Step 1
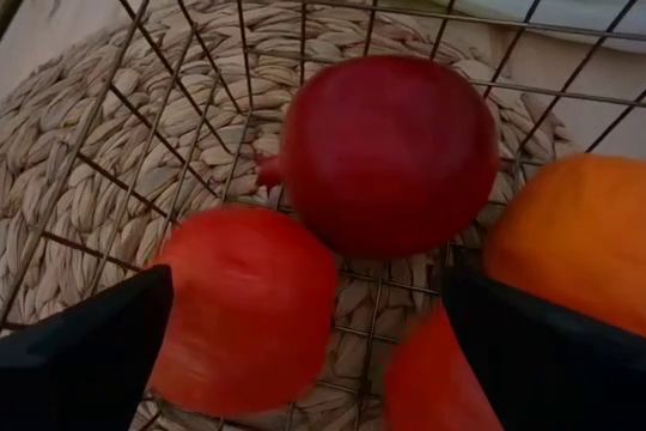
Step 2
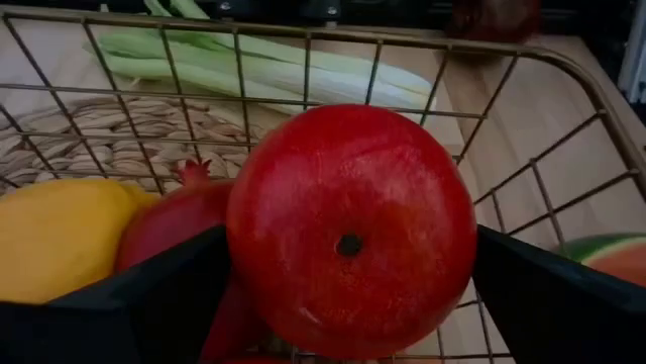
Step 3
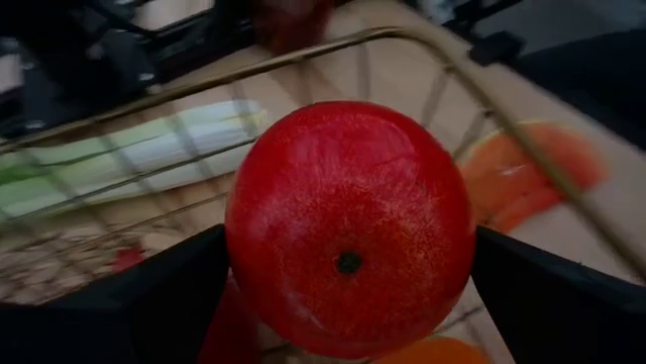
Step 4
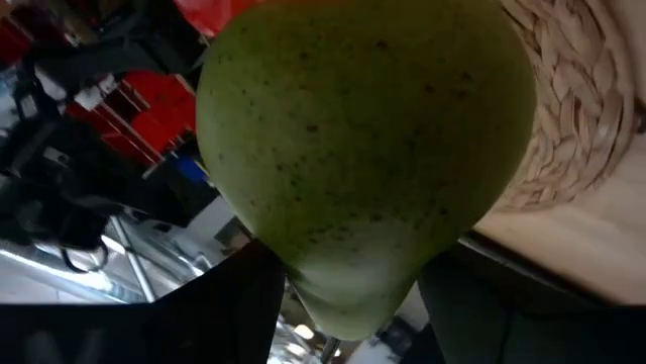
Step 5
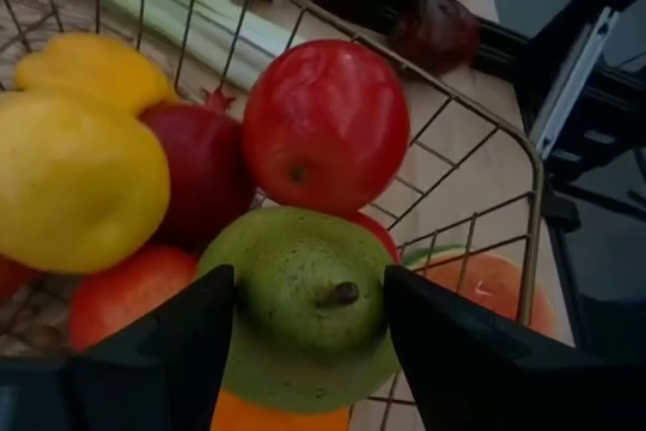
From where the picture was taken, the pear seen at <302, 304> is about 4 inches away.
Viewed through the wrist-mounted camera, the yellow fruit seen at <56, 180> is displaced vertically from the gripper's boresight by 1 inch up.
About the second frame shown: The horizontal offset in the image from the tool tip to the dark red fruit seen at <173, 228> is 3 inches left.
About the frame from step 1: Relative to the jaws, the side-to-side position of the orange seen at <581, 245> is 3 inches right.
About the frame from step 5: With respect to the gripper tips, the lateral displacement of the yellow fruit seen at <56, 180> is 3 inches left.
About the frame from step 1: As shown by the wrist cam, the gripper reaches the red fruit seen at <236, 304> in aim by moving down.
